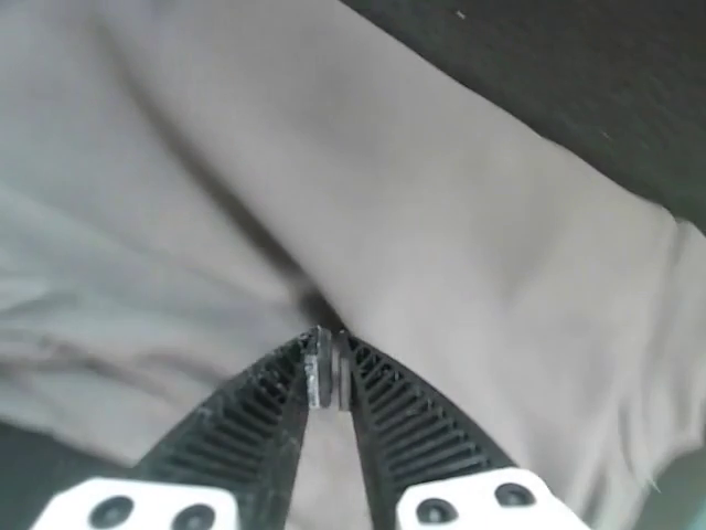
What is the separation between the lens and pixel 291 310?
0.495 ft

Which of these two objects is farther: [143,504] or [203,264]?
[203,264]

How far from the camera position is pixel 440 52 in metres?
0.17

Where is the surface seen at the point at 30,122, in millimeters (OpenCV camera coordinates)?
(-98, -42, 155)

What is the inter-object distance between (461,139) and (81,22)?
0.13 meters

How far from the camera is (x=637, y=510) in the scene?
7.26 inches

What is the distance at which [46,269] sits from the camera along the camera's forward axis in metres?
0.14

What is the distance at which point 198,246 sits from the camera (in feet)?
0.48

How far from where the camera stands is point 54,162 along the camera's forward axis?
14.4cm

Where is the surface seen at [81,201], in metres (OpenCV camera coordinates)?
(-0.076, -0.016, 0.144)

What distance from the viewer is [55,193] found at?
0.14 m

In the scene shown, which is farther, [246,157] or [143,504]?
[246,157]

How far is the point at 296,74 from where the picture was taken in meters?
0.16

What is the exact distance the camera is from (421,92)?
167mm

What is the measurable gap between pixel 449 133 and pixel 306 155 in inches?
1.98

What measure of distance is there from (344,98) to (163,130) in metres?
0.06

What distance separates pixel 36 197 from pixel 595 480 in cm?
19.6

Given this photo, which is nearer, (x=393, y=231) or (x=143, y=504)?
(x=143, y=504)

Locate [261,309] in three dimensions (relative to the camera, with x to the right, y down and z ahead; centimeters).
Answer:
(-2.6, 1.6, 15.0)

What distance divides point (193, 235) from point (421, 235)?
6.8 cm

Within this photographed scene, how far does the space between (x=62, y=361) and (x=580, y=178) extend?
17.5cm
